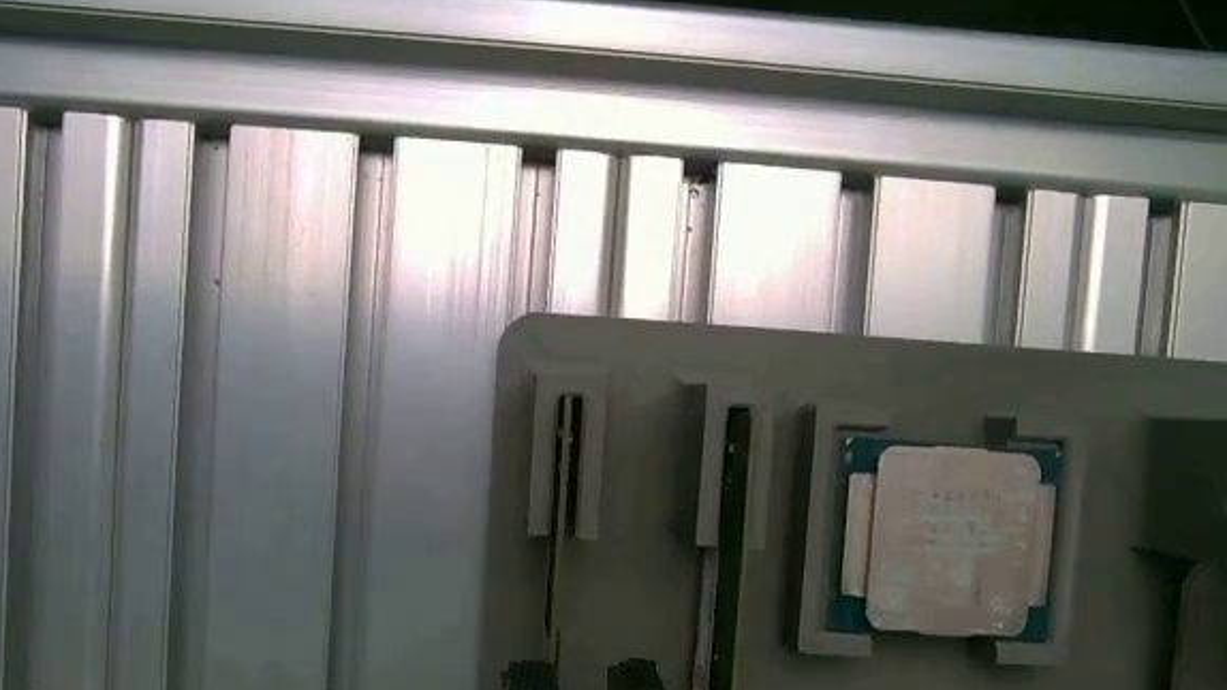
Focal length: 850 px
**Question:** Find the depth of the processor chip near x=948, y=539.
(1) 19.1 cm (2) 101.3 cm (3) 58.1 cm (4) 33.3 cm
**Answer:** (1) 19.1 cm

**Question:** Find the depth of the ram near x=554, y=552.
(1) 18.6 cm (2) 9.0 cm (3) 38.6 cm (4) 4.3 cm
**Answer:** (1) 18.6 cm

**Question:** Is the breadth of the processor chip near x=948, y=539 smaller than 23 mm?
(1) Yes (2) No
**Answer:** (2) No

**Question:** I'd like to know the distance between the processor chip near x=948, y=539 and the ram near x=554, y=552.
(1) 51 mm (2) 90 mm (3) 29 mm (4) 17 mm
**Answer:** (2) 90 mm

